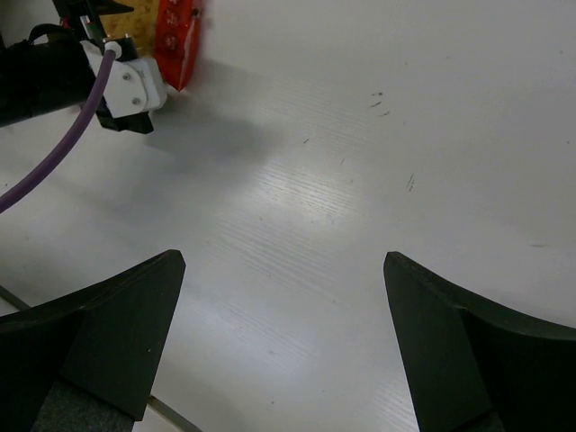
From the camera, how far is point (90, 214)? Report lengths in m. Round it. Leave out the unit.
0.48
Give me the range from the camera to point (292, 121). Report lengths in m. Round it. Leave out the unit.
0.39
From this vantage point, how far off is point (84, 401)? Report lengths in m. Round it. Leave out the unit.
0.08
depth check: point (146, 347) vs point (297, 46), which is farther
point (297, 46)
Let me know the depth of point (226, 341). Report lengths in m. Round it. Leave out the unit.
0.39
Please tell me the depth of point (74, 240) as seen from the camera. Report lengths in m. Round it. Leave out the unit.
0.48
